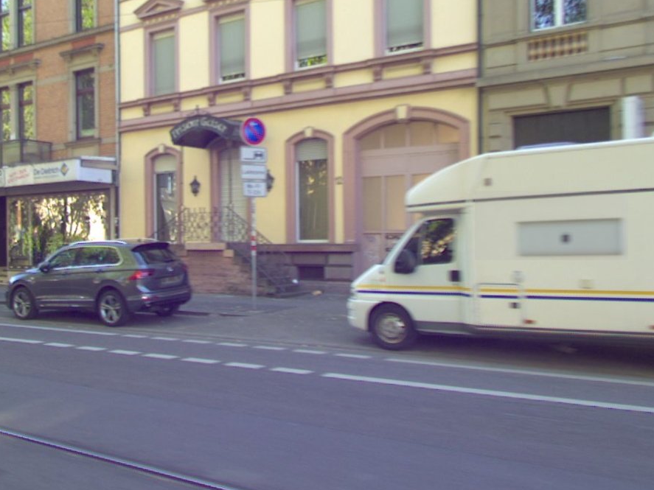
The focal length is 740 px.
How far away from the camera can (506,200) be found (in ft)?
33.1

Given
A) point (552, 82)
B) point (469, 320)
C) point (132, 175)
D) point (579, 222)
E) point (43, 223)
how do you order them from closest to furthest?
1. point (579, 222)
2. point (469, 320)
3. point (552, 82)
4. point (132, 175)
5. point (43, 223)

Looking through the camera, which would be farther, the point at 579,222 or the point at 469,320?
the point at 469,320

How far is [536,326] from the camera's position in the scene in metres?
10.0

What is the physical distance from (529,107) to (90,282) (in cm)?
968

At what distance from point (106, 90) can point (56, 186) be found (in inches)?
141

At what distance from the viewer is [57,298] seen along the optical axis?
1449 cm

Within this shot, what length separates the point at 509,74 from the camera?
53.9ft

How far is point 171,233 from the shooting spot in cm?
1948

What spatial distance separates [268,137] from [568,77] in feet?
19.8

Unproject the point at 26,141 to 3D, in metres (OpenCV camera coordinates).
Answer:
(-11.78, -3.97, 27.34)

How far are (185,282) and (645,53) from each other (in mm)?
9692

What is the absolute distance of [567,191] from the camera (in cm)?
976

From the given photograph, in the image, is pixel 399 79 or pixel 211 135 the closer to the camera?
pixel 399 79

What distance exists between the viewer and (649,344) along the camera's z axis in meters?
9.57

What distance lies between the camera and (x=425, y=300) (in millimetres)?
10866

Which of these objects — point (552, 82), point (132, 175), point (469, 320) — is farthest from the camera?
point (132, 175)

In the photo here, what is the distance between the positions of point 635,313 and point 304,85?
1118 centimetres

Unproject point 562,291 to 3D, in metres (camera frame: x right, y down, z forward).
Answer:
(2.85, 0.56, 9.88)

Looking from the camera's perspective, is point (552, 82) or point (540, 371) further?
point (552, 82)

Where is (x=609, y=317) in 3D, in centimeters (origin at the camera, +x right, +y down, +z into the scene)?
(330, 84, 963)

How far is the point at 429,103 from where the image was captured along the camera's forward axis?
1733 cm

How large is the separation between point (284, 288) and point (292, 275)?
4.21ft
